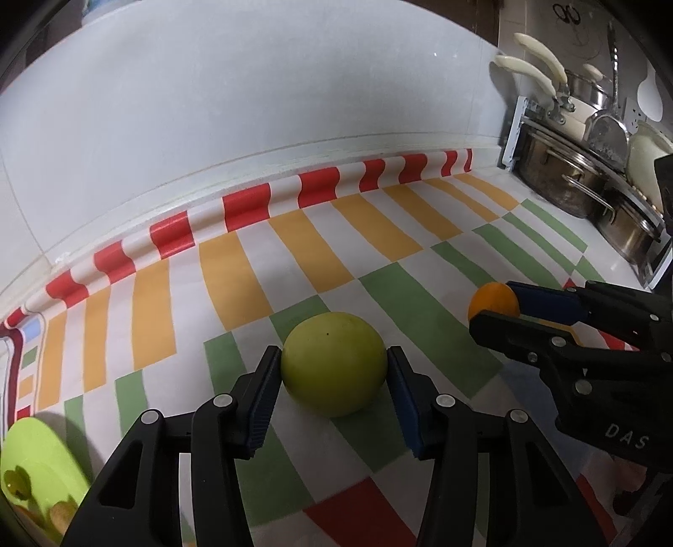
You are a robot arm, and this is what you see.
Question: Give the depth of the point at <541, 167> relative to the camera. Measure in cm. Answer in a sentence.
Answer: I'd say 31.3 cm.

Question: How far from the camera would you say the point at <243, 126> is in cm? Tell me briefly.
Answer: Looks like 18.9 cm.

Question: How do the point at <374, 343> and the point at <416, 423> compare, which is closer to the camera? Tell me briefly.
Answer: Closer: the point at <416, 423>

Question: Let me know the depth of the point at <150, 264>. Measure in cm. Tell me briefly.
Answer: Approximately 20.0 cm.

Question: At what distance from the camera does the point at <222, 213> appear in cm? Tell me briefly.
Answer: Roughly 20.8 cm from the viewpoint.

